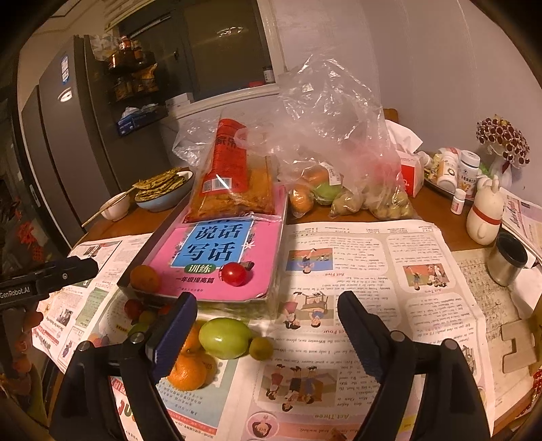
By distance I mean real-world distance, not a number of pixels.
distance between the point at (161, 134) and the point at (213, 104)	17 inches.
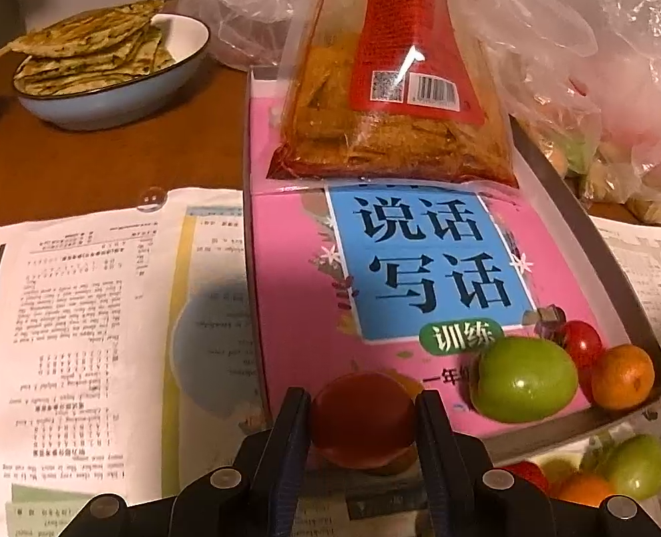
distance between the point at (246, 512) and the point at (450, 329)	6 inches.
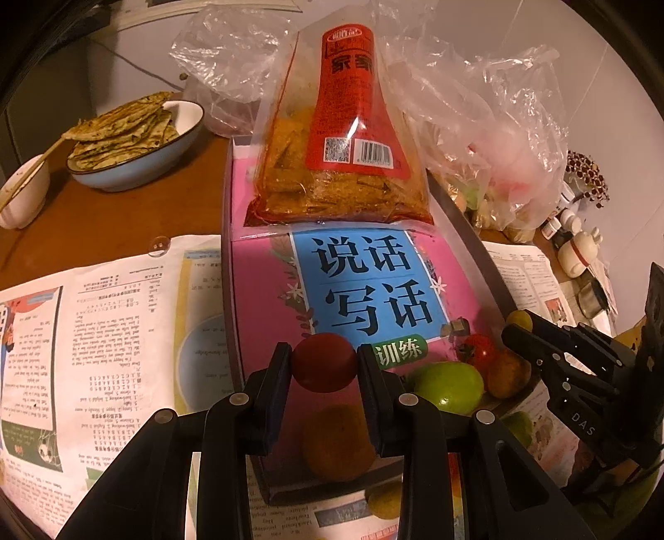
distance between the point at (491, 284) and the point at (330, 177)	7 inches.
